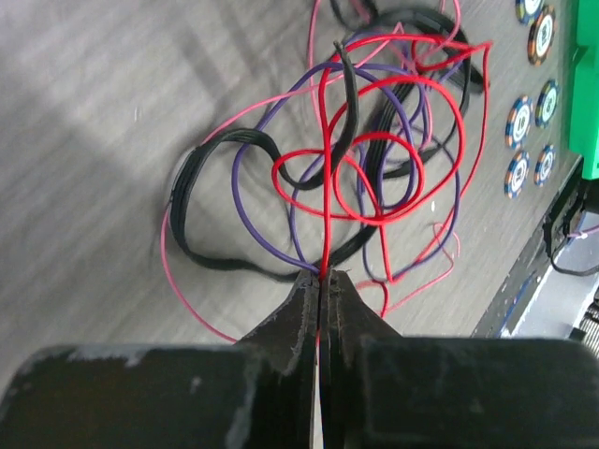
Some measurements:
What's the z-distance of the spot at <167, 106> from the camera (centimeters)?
~12.3 centimeters

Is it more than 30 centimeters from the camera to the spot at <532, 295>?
yes

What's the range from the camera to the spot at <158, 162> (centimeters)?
~12.7 centimeters

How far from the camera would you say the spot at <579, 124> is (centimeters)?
~36.7 centimeters

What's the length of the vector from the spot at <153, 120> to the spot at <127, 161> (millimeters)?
~14 millimeters

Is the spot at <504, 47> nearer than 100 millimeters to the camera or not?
no

